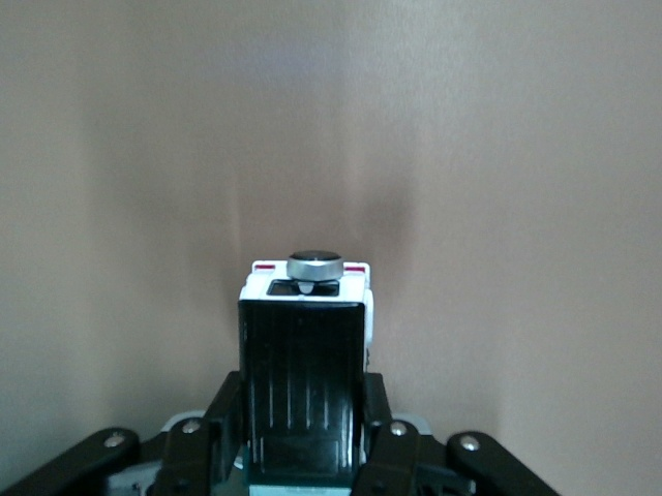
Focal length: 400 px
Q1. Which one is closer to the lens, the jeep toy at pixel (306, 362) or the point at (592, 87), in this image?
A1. jeep toy at pixel (306, 362)

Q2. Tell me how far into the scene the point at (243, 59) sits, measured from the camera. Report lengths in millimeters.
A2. 168

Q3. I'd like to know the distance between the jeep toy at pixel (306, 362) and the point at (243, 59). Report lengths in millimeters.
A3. 126

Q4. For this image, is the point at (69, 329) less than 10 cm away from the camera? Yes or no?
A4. no

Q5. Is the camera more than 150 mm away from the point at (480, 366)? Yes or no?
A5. yes

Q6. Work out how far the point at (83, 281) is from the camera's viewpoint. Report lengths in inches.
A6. 7.2

